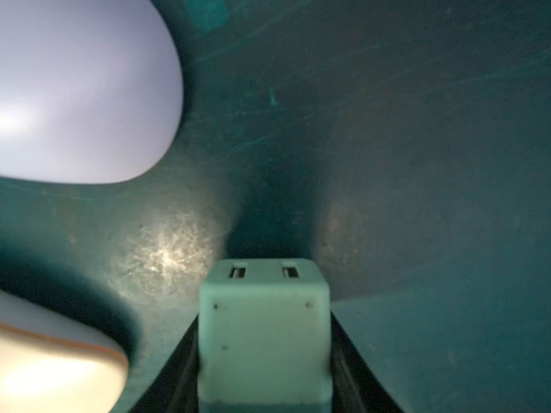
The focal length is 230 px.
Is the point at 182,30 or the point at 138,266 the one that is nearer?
the point at 182,30

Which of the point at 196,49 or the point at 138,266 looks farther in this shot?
the point at 138,266

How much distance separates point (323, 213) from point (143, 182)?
0.07 m

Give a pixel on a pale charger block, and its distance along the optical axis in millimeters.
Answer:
(263,343), 73 millimeters

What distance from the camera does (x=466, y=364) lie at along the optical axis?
13.1 centimetres

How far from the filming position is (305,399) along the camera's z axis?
0.244 ft

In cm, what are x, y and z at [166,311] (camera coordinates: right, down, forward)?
(-5.1, 4.6, 10.6)

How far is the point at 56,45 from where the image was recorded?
4.7 cm

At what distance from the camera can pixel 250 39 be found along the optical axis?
0.07 metres

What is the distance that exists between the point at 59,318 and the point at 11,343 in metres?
0.01

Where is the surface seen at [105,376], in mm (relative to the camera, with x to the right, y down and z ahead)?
(-73, 68, 97)

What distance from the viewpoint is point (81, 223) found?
8.9 cm

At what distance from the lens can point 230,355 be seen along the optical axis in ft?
0.24

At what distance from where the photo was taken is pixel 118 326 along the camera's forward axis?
10.6 centimetres

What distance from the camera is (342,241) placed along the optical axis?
102 millimetres

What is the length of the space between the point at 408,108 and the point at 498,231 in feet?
0.22

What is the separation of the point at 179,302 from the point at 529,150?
0.507 feet

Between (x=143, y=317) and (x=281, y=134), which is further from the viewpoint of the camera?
(x=143, y=317)
